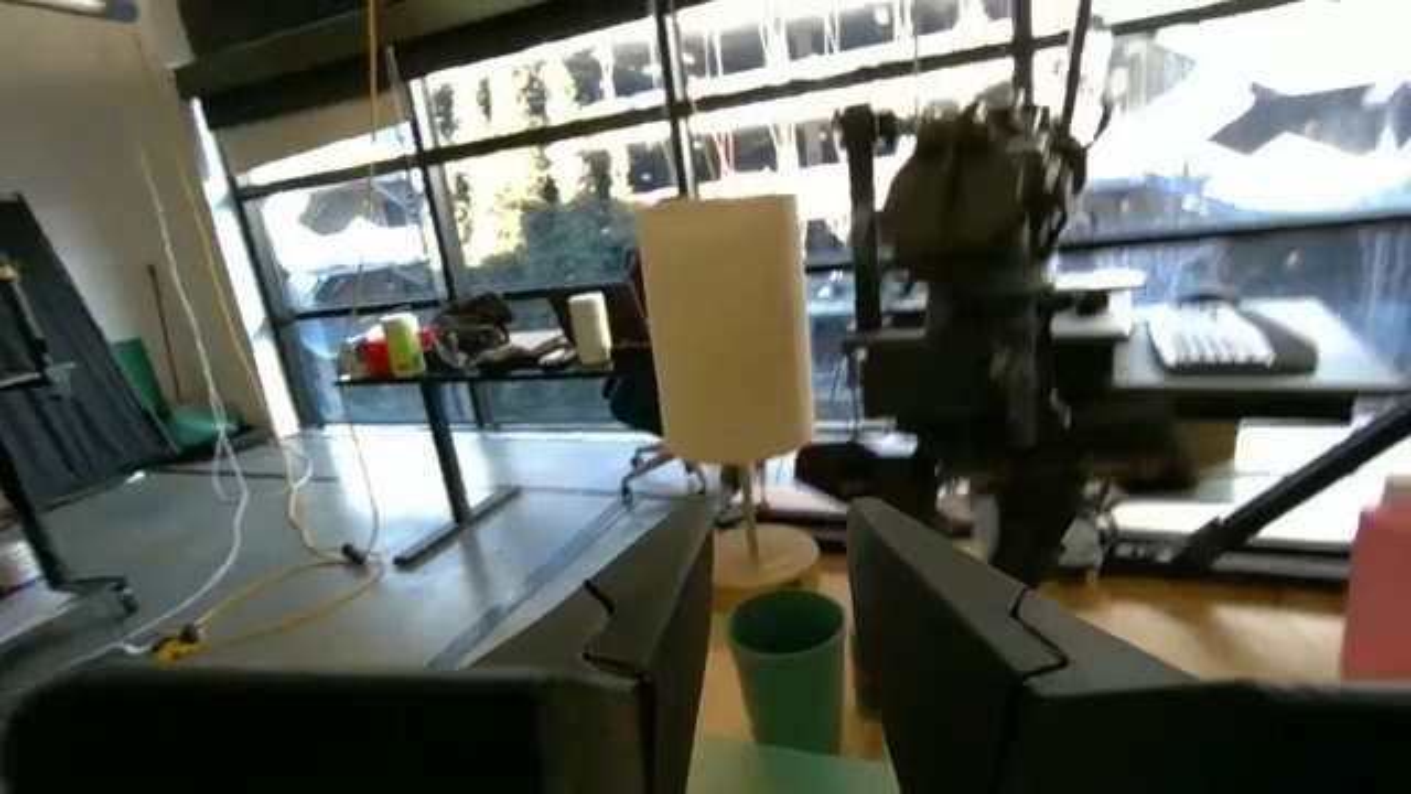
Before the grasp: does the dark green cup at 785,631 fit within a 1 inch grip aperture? Nope.
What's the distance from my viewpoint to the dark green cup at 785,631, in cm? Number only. 53.7
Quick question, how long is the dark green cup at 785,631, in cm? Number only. 10.7
